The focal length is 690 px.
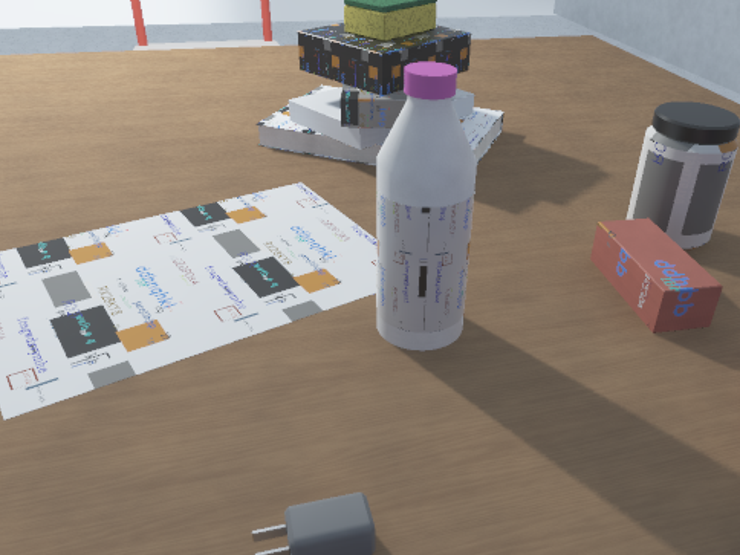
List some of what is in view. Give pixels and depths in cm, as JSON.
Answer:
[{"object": "bottle", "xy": [424, 214], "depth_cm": 40.8}, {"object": "box", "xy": [378, 57], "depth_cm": 66.6}, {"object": "plug", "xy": [323, 534], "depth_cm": 30.8}]

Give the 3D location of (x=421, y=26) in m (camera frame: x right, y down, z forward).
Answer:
(0.055, -0.264, 0.733)

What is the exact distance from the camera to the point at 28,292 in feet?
1.72

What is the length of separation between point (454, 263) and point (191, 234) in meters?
0.27

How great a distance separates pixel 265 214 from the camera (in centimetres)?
63.3

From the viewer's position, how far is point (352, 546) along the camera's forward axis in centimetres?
31.4

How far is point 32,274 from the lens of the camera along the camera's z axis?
0.55 m

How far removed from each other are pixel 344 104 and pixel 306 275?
216mm

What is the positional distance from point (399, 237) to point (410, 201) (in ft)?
0.09

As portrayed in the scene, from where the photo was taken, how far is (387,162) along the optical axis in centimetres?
40.7

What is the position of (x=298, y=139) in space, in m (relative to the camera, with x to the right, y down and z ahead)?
(-0.075, -0.148, 0.755)

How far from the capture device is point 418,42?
0.70 metres

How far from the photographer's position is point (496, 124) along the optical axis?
2.616ft

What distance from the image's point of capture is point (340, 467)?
1.224ft
